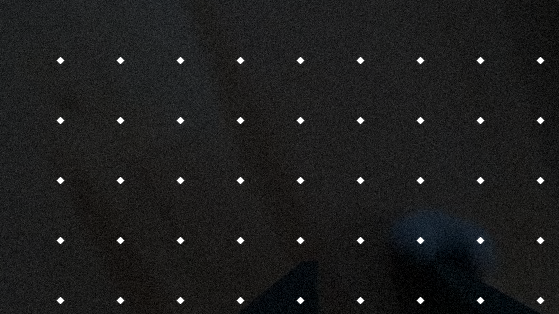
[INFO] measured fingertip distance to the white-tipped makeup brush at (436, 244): 1.6 centimetres
